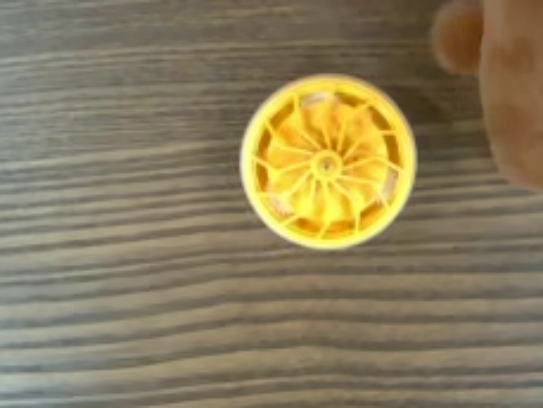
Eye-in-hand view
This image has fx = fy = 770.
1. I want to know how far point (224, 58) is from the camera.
0.251 metres.
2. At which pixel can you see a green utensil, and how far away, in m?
I don't see a green utensil.
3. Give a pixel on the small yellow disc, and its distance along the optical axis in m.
(333, 164), 0.227 metres
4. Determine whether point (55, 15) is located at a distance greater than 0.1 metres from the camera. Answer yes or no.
Yes.
